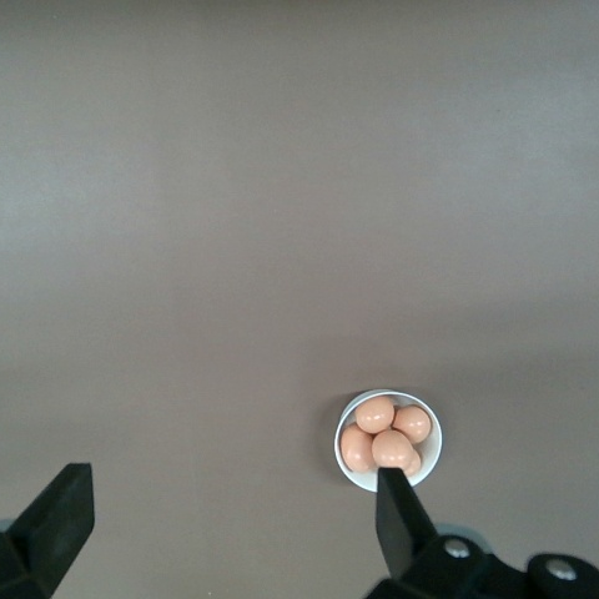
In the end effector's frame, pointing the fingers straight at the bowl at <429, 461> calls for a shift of 19.1 cm right and 16.0 cm down.
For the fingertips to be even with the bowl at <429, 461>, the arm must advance 35.4 cm.
